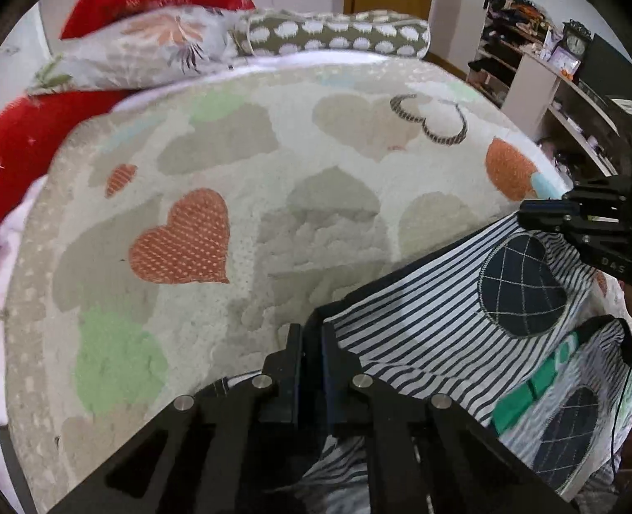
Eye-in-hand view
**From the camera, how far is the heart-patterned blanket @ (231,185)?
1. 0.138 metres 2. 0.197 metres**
2

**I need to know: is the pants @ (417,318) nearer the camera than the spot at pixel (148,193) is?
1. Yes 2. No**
1

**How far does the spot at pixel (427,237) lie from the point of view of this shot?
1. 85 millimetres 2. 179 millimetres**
2

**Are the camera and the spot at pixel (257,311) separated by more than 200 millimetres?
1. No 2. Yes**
1

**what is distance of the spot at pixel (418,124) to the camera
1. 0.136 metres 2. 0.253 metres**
2

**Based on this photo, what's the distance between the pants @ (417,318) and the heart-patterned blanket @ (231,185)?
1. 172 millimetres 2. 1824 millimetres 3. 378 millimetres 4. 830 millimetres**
1

